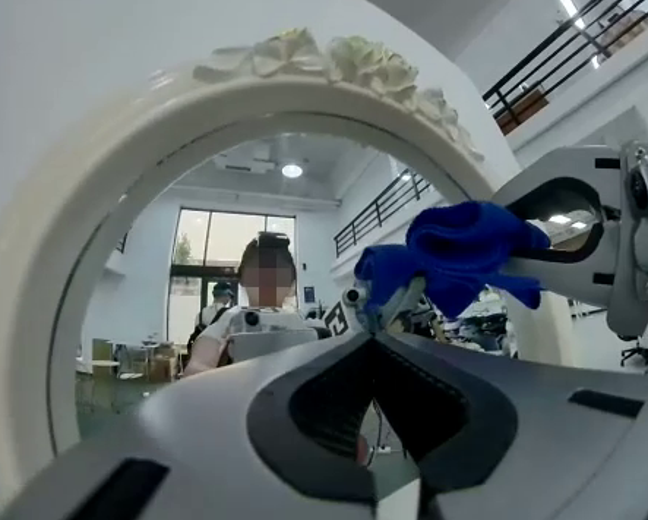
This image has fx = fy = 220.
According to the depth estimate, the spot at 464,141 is 8 in from the camera.
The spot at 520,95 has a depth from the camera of 56 in.
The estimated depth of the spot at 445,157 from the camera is 8 in.
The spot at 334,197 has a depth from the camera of 256 in.
